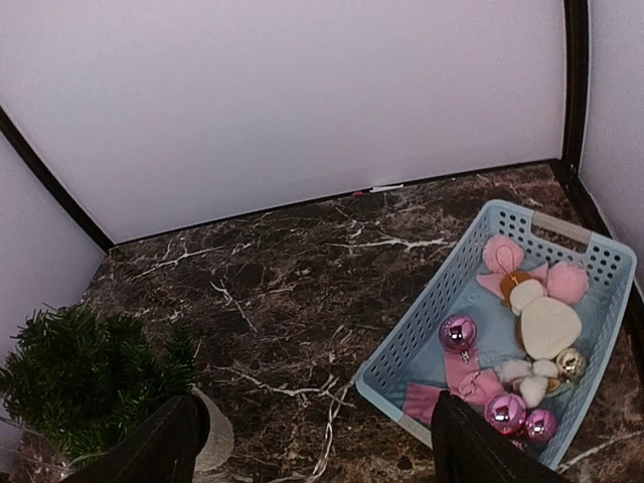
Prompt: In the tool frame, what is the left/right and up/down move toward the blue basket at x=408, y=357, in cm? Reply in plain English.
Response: To center the blue basket at x=408, y=357 on the tool axis, the gripper moves 11.0 centimetres right and 19.8 centimetres down.

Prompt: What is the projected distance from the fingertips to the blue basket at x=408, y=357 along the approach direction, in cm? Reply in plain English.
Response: The approach-axis offset between the TCP and the blue basket at x=408, y=357 is 22.2 centimetres.

